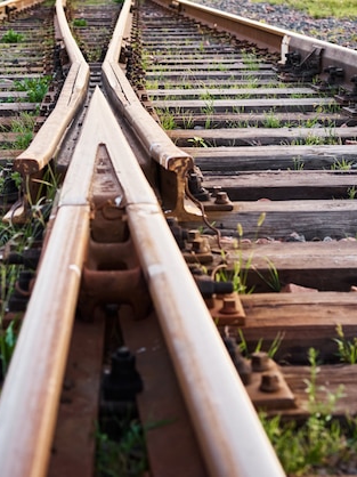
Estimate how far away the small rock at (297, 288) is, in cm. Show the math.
Edge pixels: (280, 289), (317, 289)
Physical size ~ 11.1 cm
Size in pixels = 317 - 280 = 37 px
Focal length ~ 780 px
Distance from the camera = focal length * physical size / size in pixels = 780 * 11.1 / 37 = 234.0 cm
